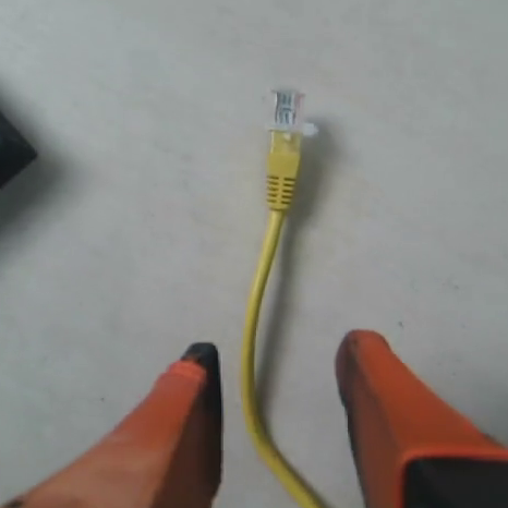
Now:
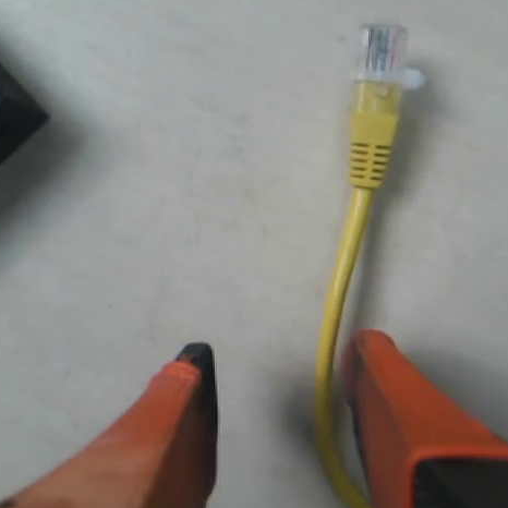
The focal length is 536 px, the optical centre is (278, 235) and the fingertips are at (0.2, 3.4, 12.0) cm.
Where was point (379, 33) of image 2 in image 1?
[284, 96]
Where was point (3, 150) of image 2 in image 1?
[0, 180]
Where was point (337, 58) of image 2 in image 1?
[257, 114]
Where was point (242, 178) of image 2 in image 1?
[187, 203]
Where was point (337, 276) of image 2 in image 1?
[256, 279]
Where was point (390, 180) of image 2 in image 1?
[298, 205]
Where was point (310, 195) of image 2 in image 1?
[238, 217]
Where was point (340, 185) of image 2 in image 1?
[261, 209]
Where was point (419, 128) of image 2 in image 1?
[322, 167]
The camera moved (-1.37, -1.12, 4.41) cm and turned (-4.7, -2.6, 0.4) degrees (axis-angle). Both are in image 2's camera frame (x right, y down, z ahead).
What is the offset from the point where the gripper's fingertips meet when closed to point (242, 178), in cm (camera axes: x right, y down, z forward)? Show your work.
Match in image 1: (187, 203)
Lens distortion: small
Corrected for the turn = (187, 203) rotated by (4.7, 2.6, -0.4) degrees = (211, 159)
Parallax in x = 211 - 242 = -31 px
Pixels from centre = 211 - 278 = -67 px
Depth = (focal length × move right - pixels from centre × move ahead) / parallax = (536 × (-1.37) - (-67) × 4.41) / (-31) = (-734.32 - (-295.47)) / (-31) = -438.85 / (-31) = 14.2 cm
Right of the camera = (x - centre x) × depth / focal length = (242 - 278) × 14.2 / 536 = -1.0 cm
Down from the camera = (y - centre y) × depth / focal length = (178 - 235) × 14.2 / 536 = -1.5 cm
Offset = (right, down, depth) - fingertips = (-1.0, -1.5, 14.2) - (0.2, 3.4, 12.0) = (-1.2, -4.9, 2.2) cm
If I closed now, would that point be between the fingertips? no
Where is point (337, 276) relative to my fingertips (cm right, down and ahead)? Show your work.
Match in image 1: (256, 279)
Lens distortion: small
Corrected for the turn = (256, 279) rotated by (4.7, 2.6, -0.4) degrees = (281, 235)
Parallax in x = 281 - 337 = -56 px
Pixels from centre = 281 - 278 = 3 px
Depth = (focal length × move right - pixels from centre × move ahead) / parallax = (536 × (-1.37) - 3 × 4.41) / (-56) = (-734.32 - 13.23) / (-56) = -747.55 / (-56) = 13.3 cm
Right of the camera = (x - centre x) × depth / focal length = (337 - 278) × 13.3 / 536 = 1.5 cm
Down from the camera = (y - centre y) × depth / focal length = (276 - 235) × 13.3 / 536 = 1.0 cm
Offset = (right, down, depth) - fingertips = (1.5, 1.0, 13.3) - (0.2, 3.4, 12.0) = (1.3, -2.4, 1.3) cm
If I closed now, would that point be between the fingertips? no
